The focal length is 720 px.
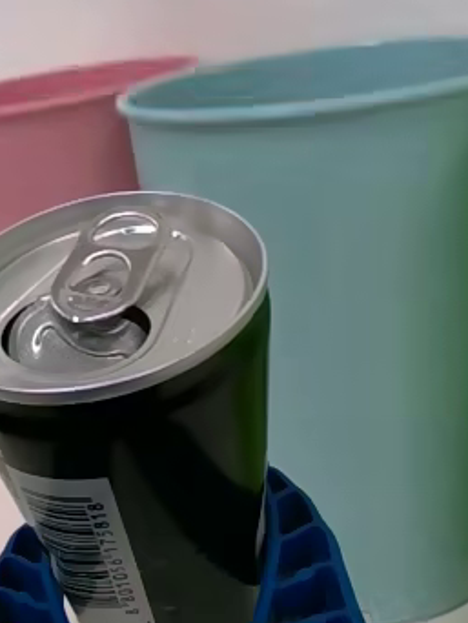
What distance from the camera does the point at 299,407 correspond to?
0.875ft

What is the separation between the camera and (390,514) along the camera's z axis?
11.21 inches

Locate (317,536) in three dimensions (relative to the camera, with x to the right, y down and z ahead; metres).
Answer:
(0.014, 0.039, 0.126)

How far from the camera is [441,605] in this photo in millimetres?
312

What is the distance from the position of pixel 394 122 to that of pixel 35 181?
176 millimetres

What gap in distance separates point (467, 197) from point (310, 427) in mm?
97

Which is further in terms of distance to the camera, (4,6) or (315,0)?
(4,6)

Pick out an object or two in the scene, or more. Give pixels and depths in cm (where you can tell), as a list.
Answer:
- can (130, 449)
- light blue bin (366, 317): 24.6 cm
- pink bin (22, 166): 32.1 cm

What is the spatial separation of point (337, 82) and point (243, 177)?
0.151m

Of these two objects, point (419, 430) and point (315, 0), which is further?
point (315, 0)

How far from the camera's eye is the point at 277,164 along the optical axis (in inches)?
8.81

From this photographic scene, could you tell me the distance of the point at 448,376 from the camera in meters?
0.263

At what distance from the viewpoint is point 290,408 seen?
0.268 metres

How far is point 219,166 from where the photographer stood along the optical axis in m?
0.232

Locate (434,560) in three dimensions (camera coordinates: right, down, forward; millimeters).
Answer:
(81, 101, 300)

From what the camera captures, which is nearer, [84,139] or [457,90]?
[457,90]

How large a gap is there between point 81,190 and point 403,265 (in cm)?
15.9

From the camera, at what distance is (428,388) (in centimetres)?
26.3
